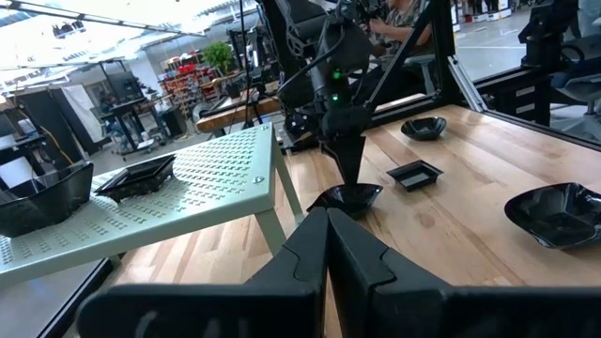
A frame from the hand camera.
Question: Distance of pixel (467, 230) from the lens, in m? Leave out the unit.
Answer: 0.358

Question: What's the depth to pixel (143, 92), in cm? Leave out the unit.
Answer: 413.9

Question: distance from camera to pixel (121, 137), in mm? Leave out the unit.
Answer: 3807

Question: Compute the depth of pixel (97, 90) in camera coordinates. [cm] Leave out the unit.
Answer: 387.4

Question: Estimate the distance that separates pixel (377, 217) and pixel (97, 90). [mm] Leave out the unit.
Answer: 4543

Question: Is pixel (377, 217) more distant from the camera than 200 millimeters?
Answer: Yes

